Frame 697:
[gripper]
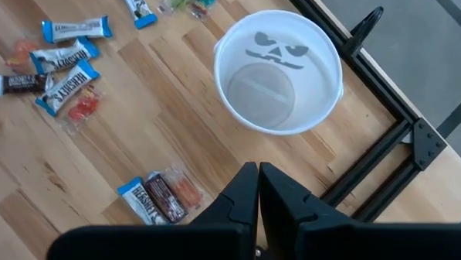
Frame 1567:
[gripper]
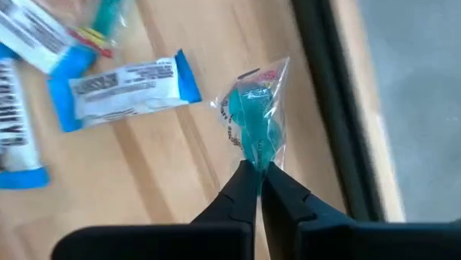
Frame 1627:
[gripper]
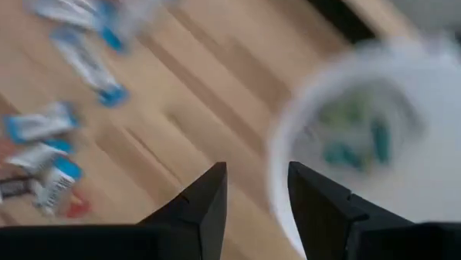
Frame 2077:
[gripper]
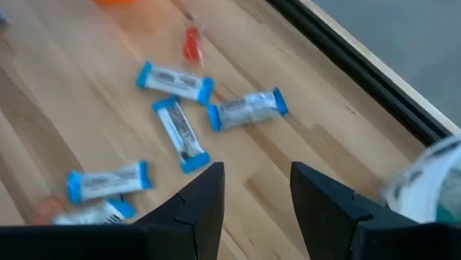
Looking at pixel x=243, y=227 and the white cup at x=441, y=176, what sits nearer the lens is the white cup at x=441, y=176.
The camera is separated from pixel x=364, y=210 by 6.3 centimeters.
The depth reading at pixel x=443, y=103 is 111.9 centimeters.
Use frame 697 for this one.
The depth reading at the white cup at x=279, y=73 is 40.1 centimeters.
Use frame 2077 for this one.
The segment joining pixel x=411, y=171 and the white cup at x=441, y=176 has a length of 5.4 centimeters.
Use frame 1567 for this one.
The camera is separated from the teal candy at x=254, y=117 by 9.9 centimeters.
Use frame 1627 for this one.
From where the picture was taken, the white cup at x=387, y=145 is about 23.3 centimeters away.
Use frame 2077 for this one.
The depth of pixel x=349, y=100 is 29.5 centimeters.
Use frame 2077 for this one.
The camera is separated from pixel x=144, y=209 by 29.0 centimeters.
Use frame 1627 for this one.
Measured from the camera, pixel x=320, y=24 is 23.1 centimeters away.
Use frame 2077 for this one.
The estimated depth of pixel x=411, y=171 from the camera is 21.4 centimeters.
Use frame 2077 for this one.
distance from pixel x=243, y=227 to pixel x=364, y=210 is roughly 23.0 centimeters
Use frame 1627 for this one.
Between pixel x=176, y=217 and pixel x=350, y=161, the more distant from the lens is pixel x=350, y=161.
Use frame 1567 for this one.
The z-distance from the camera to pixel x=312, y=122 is 17.7 centimeters.
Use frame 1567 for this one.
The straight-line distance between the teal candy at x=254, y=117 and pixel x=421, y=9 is 16.6 centimeters.
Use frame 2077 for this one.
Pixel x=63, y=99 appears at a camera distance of 33.3 centimeters.
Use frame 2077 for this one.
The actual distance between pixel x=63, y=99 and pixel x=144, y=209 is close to 18.4 centimeters.
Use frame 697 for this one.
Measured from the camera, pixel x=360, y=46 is 38.3 centimeters away.
